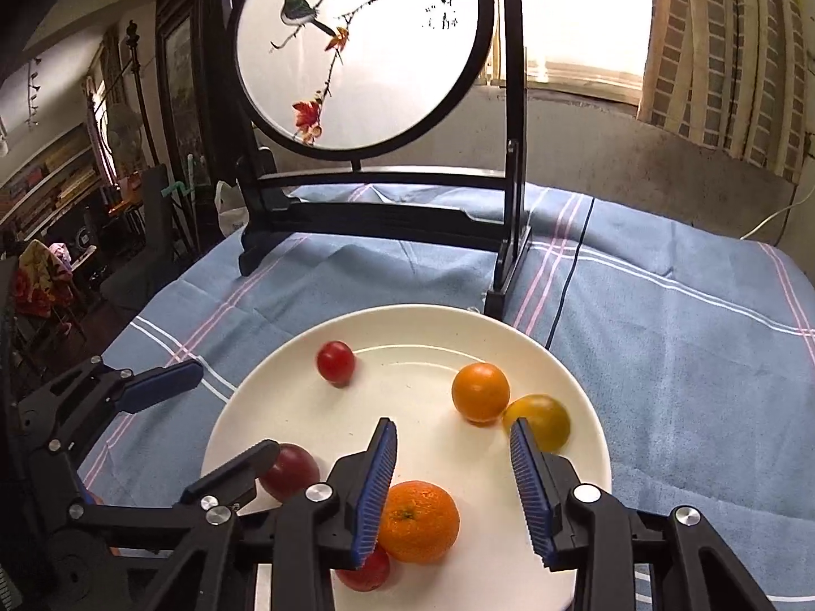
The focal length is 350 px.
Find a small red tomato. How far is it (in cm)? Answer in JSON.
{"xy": [335, 362], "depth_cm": 23.9}
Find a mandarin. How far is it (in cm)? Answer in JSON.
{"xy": [419, 521], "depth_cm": 15.0}
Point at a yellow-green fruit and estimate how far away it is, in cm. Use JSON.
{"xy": [540, 421], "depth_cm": 18.9}
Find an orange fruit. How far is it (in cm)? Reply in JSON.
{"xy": [481, 393], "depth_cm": 21.0}
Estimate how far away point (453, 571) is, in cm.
16.1
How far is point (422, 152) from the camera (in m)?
1.01
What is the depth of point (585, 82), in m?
0.67
